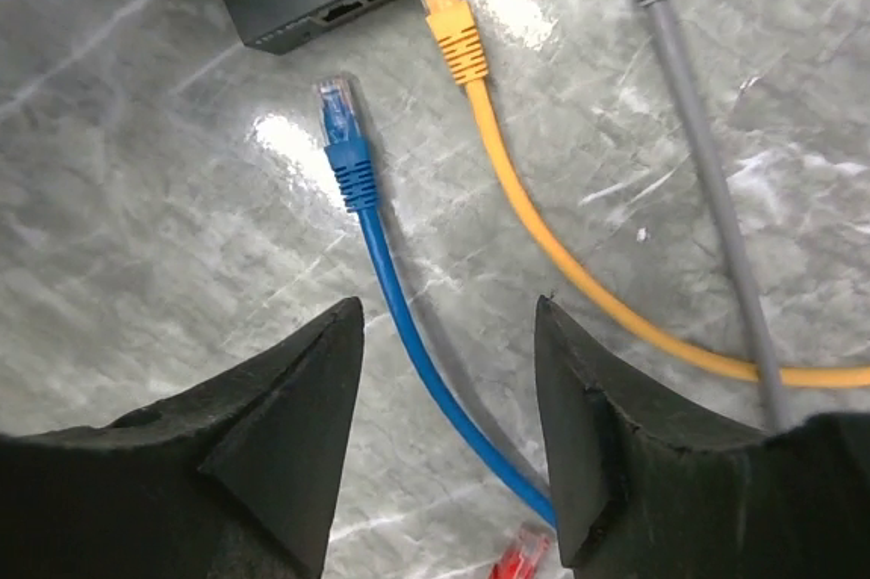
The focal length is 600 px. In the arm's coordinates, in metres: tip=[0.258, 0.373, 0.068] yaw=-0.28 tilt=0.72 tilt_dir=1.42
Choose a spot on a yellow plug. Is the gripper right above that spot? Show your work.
Yellow plug: pixel (450, 17)
Going straight down, the gripper lands at: (472, 268)
Offset right in the picture: about -0.004 m
Offset up in the picture: about 0.079 m
Picture right, in the arm's axes = (cos(yaw), sin(yaw)) = (cos(-0.28), sin(-0.28)) = (0.961, -0.276)
Picture up, in the arm's axes = (-sin(yaw), cos(yaw)) = (0.276, 0.961)
Move = offset right * picture right + offset up * picture up = -0.004 * (0.961, -0.276) + 0.079 * (0.276, 0.961) = (0.018, 0.077) m
Goal = tip + move = (0.258, 0.373) + (0.018, 0.077) = (0.276, 0.450) m
Distance to move = sqrt(0.018^2 + 0.077^2) = 0.079 m
Lined up (within 0.02 m)? 0.079 >= 0.02, so no
